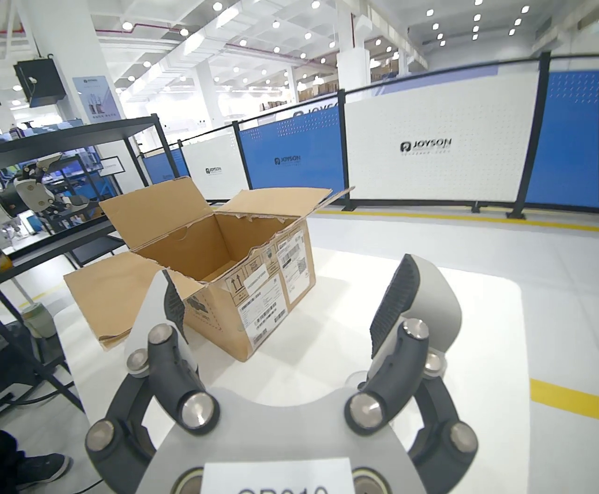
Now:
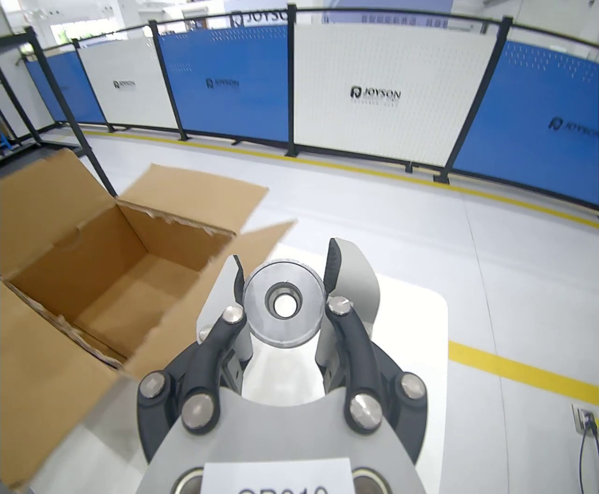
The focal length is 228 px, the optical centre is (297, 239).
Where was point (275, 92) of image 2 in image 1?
[331, 159]
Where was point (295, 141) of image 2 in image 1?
[352, 197]
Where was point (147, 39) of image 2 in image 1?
[230, 135]
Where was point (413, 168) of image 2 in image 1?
[481, 208]
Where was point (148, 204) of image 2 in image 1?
[237, 211]
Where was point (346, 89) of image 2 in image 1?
[396, 145]
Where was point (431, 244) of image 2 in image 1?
[516, 280]
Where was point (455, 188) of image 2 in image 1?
[533, 223]
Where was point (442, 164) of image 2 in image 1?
[512, 200]
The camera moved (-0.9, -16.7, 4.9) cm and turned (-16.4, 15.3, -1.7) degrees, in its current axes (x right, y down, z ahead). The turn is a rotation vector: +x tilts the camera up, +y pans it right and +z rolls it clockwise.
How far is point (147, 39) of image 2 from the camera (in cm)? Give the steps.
Match in image 1: (230, 135)
Lens distortion: too large to triangulate
Depth ≈ 217.5 cm
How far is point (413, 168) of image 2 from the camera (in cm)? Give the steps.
Match in image 1: (481, 208)
Lens distortion: too large to triangulate
Depth ≈ 223.0 cm
